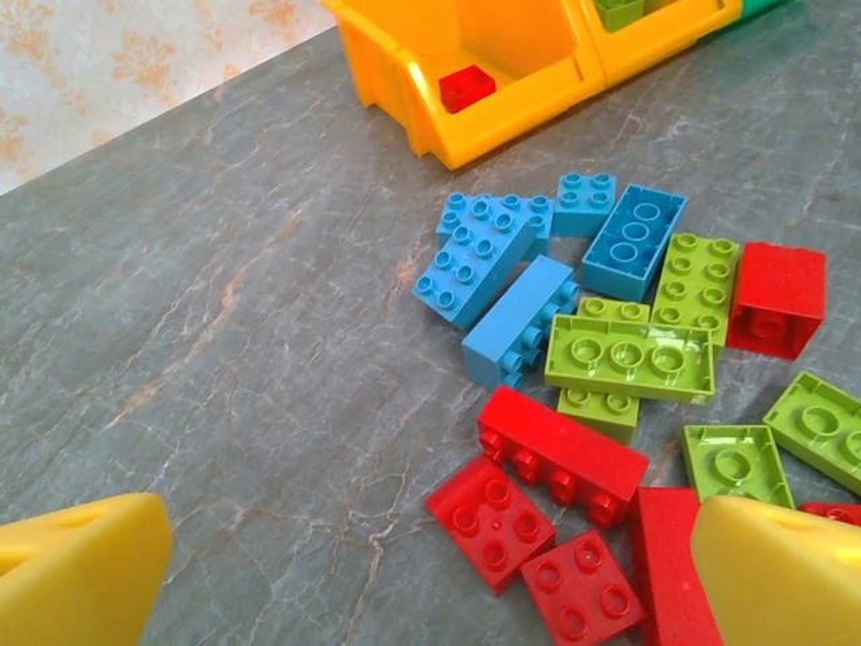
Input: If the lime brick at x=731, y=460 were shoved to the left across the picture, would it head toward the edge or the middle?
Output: the middle
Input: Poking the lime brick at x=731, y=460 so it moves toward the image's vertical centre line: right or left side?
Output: right
